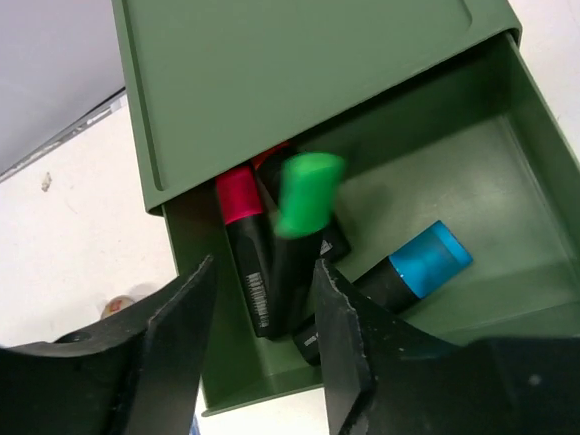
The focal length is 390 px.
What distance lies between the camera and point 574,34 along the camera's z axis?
323 mm

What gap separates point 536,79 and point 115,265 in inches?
20.49

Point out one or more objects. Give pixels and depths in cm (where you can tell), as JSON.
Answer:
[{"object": "blue-capped highlighter", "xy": [429, 260], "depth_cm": 19.1}, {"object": "green-capped highlighter", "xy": [306, 195]}, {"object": "pulled-out green drawer", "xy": [481, 180], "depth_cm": 20.0}, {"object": "pink-capped highlighter", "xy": [238, 195], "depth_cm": 24.5}]

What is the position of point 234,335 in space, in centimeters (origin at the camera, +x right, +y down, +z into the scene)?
(-3.3, 7.0, 22.9)

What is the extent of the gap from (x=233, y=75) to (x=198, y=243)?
9.7 cm

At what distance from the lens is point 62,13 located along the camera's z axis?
1.509 feet

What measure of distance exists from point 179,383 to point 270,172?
0.508ft

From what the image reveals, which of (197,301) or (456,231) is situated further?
(456,231)

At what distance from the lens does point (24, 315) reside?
0.609 meters

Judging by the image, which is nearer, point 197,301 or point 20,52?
point 197,301

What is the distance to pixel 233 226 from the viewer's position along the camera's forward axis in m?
0.244

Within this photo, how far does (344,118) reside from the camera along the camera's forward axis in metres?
0.235

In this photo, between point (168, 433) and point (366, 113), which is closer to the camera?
point (168, 433)

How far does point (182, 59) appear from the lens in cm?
21.4

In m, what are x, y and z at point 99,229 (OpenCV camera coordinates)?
(-0.275, 0.017, 0.556)

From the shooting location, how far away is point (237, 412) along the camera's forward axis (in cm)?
41.2

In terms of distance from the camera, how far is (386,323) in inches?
3.41

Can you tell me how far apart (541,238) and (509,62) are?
0.267 feet
